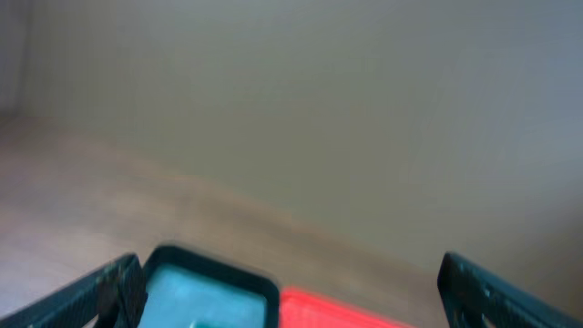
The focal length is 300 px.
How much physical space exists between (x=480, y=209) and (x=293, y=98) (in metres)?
0.521

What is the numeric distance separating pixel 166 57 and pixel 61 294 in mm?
630

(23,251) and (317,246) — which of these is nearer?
(23,251)

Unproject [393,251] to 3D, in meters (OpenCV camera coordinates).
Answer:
(0.258, 0.220, 0.752)

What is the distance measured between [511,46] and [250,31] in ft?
1.694

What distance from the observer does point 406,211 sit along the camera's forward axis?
0.717m

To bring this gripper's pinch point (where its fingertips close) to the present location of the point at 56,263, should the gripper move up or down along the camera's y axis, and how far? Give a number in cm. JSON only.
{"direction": "down", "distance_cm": 8.8}

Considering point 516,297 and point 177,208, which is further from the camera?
point 177,208

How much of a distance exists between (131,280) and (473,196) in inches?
30.53

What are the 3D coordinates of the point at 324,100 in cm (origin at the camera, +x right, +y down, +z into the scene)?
(6.9, -13.6, 62.8)

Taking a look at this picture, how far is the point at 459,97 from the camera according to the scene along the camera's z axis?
0.617m

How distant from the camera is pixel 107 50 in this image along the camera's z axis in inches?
23.84

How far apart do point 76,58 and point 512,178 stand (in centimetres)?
99.5

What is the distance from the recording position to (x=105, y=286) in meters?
0.076

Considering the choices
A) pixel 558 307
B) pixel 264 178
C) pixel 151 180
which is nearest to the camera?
pixel 151 180

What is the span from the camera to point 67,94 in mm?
641

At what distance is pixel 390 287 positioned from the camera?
608 millimetres

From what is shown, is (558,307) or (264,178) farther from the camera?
(558,307)

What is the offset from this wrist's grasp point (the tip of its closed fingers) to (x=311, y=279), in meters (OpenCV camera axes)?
(0.037, 0.172, 0.435)

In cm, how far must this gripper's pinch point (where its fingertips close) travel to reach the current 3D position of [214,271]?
38.0

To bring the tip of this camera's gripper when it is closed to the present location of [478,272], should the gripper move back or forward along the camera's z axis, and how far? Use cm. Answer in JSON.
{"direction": "back", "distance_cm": 1.9}

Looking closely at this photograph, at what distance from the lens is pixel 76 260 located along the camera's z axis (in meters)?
0.374

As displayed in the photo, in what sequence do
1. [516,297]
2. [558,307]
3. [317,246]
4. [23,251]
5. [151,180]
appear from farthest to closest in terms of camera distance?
1. [558,307]
2. [317,246]
3. [151,180]
4. [23,251]
5. [516,297]

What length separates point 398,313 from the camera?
54.4 centimetres

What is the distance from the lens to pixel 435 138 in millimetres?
650

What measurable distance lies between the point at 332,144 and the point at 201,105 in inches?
11.78

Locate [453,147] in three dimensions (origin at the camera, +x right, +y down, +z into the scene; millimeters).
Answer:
(359, -39, 655)
